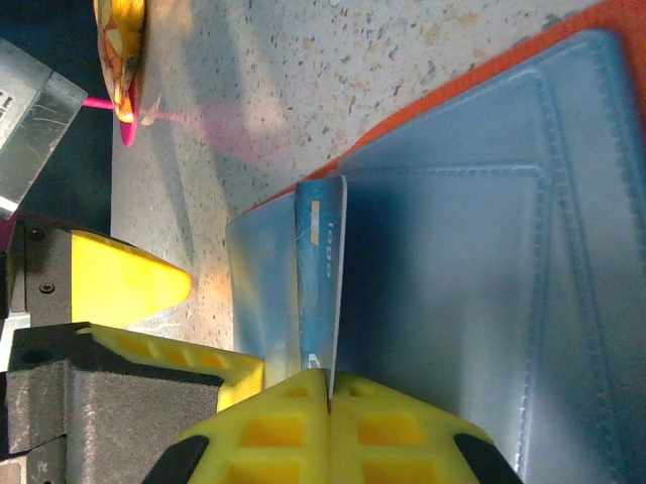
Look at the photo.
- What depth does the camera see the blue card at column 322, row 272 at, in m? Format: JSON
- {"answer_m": 0.083}
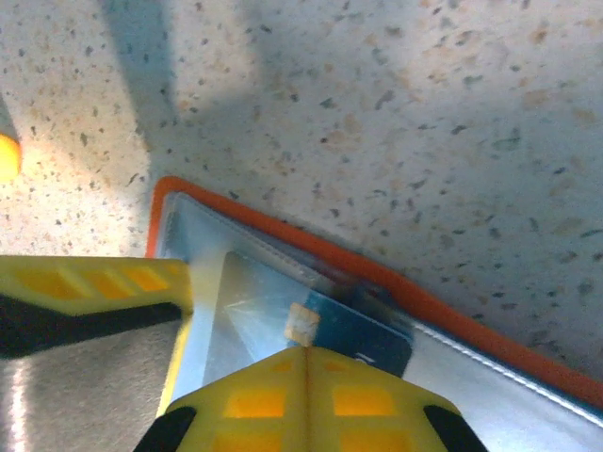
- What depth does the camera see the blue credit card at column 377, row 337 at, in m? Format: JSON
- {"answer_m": 0.090}
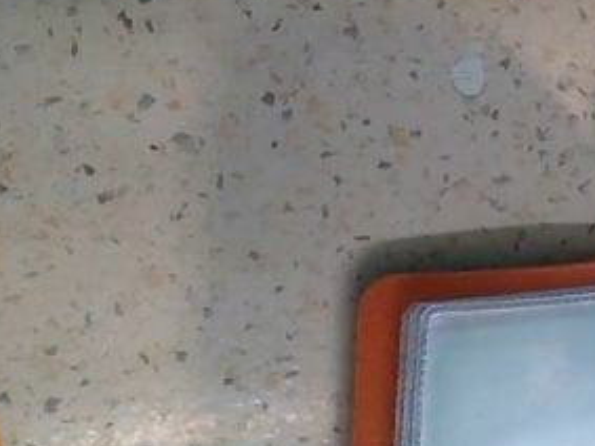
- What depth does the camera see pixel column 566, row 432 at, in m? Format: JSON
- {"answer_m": 0.171}
